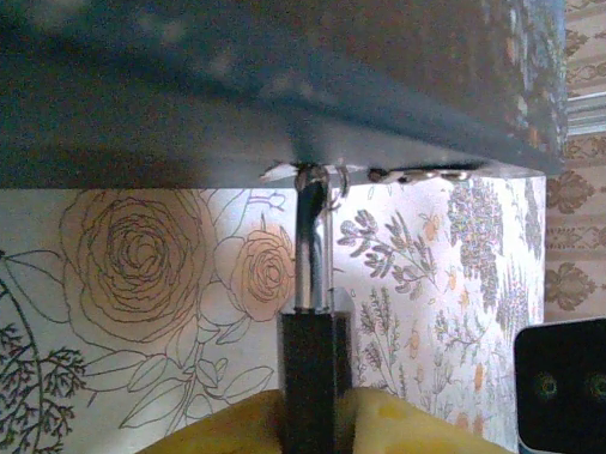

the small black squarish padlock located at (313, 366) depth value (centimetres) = 6.5
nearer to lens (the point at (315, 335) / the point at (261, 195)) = point at (315, 335)
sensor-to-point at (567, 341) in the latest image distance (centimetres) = 15.0
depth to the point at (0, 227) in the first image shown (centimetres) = 7.9
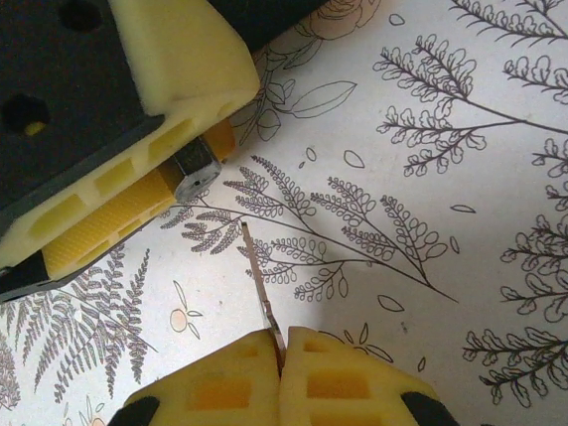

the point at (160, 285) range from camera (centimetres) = 14.1
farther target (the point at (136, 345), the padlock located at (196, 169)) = point at (136, 345)
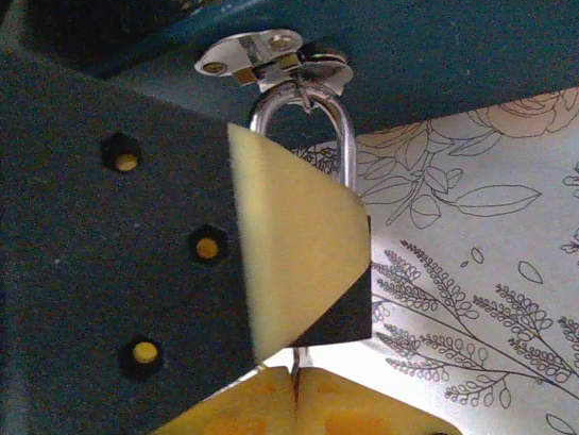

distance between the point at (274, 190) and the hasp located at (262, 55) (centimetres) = 3.0
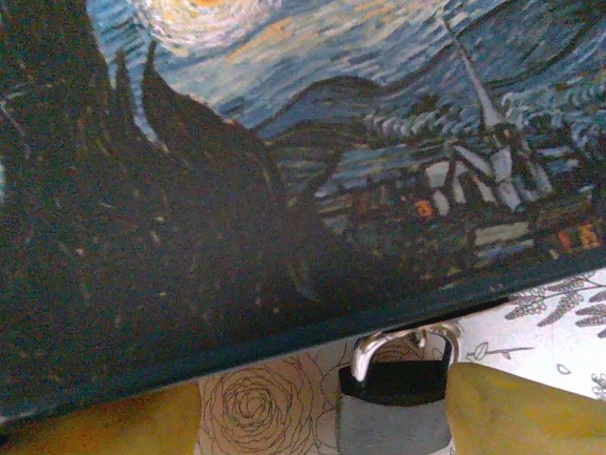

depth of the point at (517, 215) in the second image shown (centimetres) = 7.9
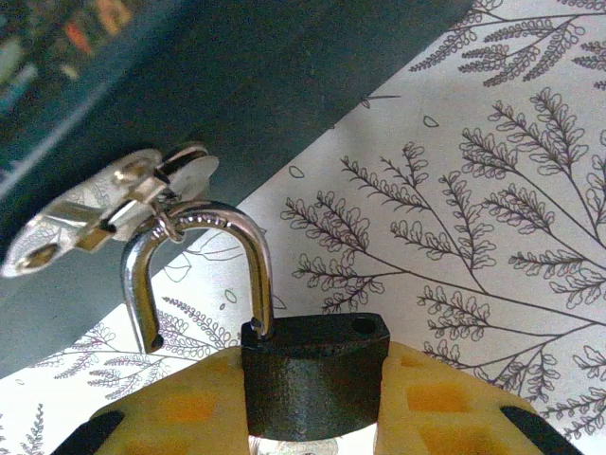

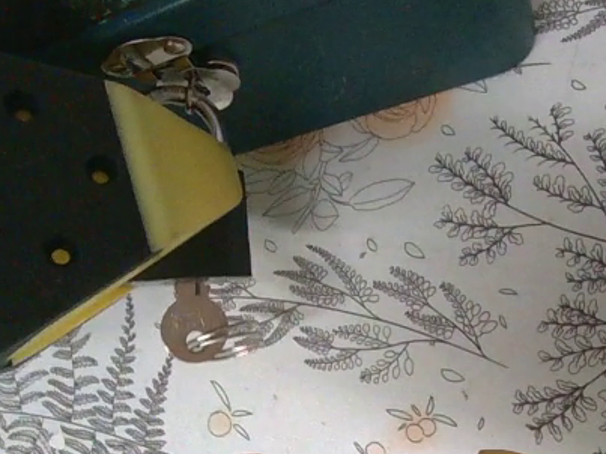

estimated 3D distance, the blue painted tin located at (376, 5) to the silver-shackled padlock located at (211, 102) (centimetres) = 4.8
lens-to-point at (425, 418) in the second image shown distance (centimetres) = 5.8
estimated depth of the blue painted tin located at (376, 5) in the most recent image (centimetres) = 13.7
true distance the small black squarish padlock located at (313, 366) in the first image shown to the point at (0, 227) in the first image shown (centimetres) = 5.8
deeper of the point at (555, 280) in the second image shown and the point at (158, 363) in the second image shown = point at (158, 363) in the second image shown
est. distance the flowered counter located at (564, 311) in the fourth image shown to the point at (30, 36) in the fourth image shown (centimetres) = 15.2
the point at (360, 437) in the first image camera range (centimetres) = 6.7
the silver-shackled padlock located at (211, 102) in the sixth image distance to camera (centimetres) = 15.4
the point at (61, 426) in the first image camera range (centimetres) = 8.5
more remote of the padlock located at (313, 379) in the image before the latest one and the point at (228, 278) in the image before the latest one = point at (228, 278) in the image before the latest one
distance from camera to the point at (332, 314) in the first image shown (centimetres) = 6.7
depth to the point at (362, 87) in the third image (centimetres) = 10.2
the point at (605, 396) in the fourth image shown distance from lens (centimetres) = 11.9
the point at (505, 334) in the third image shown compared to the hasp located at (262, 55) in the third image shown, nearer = hasp located at (262, 55) in the third image shown
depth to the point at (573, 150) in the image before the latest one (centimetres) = 9.1
